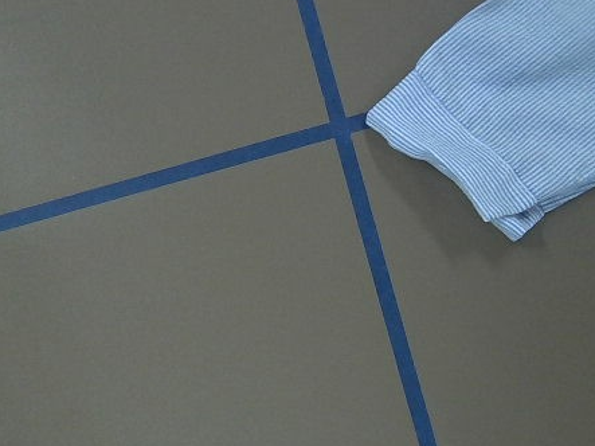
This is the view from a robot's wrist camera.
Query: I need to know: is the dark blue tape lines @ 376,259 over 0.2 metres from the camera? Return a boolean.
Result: True
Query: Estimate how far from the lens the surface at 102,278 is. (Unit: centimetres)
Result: 39.1 centimetres.
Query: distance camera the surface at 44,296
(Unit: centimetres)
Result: 39.4 centimetres.
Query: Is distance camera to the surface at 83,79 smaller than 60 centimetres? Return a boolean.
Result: True
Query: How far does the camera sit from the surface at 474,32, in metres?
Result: 0.376 metres.
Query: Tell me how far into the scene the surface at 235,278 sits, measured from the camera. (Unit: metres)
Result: 0.383 metres.
